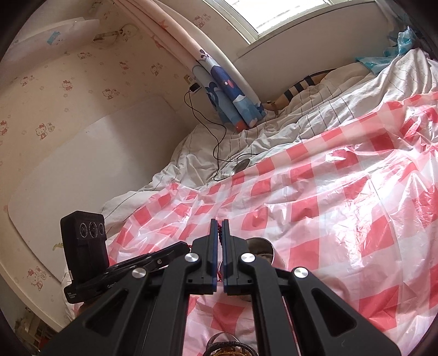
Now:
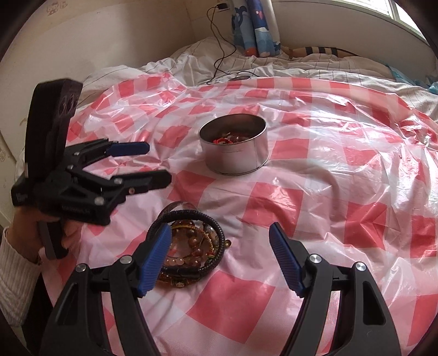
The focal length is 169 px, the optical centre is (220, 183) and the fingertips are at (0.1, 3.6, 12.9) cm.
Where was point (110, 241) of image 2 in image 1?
out of view
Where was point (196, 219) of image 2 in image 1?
[235, 346]
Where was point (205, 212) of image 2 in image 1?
[241, 338]
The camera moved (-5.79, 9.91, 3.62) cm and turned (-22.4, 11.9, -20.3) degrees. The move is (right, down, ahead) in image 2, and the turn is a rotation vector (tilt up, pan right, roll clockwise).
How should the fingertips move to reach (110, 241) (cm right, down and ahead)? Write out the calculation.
Same point in image 1: out of view, so can't triangulate
Estimated depth ≈ 17.5 cm
Right of the camera ≈ -14.2 cm
Down from the camera ≈ 7.5 cm
From the fingertips = (right, down, depth) - fingertips = (-14.2, 7.5, 17.5) - (0.1, 3.6, 12.9) = (-14.3, 3.9, 4.6) cm
Would the fingertips close on that exact spot? no
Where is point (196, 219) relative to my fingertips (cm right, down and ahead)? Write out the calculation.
Same point in image 1: (235, 346)
Lens distortion: too large to triangulate
Estimated depth ≈ 17.6 cm
Right of the camera = (x - centre x) · depth / focal length = (196 - 220) · 17.6 / 169 = -2.5 cm
Down from the camera = (y - centre y) · depth / focal length = (219 - 183) · 17.6 / 169 = 3.7 cm
From the fingertips = (right, down, depth) - fingertips = (-2.5, 3.7, 17.6) - (0.1, 3.6, 12.9) = (-2.6, 0.1, 4.7) cm
Would the fingertips close on that exact spot? no
